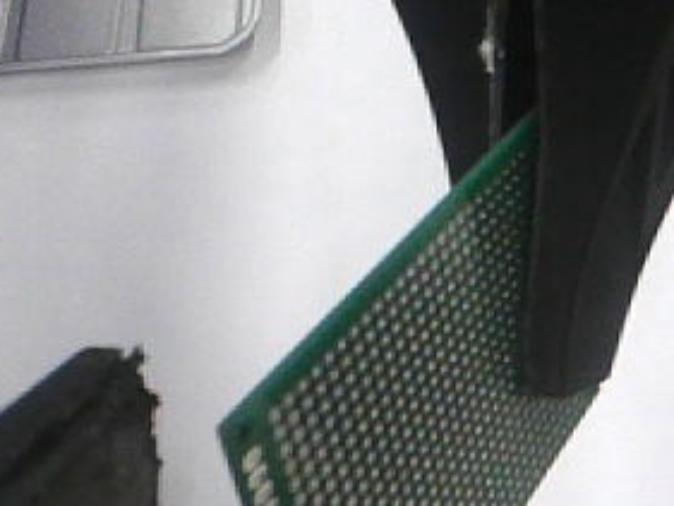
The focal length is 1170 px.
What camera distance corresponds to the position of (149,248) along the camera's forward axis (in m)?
0.396

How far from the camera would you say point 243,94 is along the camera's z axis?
1.362 feet

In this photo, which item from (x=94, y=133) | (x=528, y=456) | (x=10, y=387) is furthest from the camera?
(x=94, y=133)

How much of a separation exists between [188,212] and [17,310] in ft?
0.202

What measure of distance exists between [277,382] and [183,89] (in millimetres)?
301

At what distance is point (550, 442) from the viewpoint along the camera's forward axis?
0.185 metres

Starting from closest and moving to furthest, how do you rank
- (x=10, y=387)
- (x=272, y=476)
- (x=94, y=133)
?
(x=272, y=476) < (x=10, y=387) < (x=94, y=133)

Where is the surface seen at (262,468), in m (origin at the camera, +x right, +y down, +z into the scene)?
(-0.008, 0.023, 0.133)

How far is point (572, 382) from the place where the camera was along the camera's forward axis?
0.553 ft

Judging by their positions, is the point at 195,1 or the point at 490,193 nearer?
the point at 490,193

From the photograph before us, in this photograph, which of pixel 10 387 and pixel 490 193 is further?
pixel 10 387

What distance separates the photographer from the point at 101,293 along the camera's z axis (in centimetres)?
39.2

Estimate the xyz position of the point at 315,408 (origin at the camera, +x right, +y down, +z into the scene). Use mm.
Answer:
(-2, 18, 138)

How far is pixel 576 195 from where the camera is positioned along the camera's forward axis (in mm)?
157

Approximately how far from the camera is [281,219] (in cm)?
39.2

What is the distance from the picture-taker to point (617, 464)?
1.114 feet

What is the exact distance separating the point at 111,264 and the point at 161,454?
6.7cm

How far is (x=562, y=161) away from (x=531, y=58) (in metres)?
0.019

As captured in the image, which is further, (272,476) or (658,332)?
(658,332)

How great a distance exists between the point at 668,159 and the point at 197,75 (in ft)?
0.878

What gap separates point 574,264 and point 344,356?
39 millimetres

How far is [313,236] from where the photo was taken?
1.271 ft

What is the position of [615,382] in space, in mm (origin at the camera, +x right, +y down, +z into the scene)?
(83, 39, 349)
